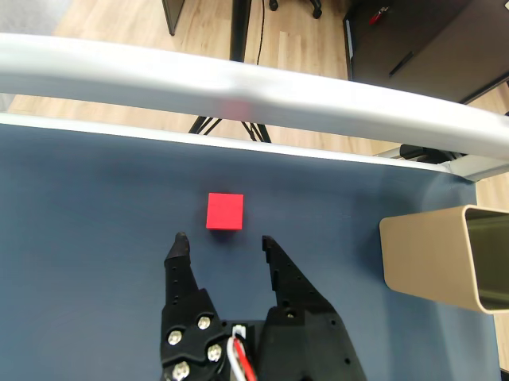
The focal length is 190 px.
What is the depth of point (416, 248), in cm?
17.3
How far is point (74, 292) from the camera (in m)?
0.175
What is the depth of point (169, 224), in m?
0.197
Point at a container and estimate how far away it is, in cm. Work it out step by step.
Location: (446, 258)
Edges: (444, 209), (444, 302)
Apparent size = 302 - 209 = 93 px
Physical size: about 7.1 cm
Distance = focal length * physical size / apparent size = 190 * 7.1 / 93 = 14.5 cm
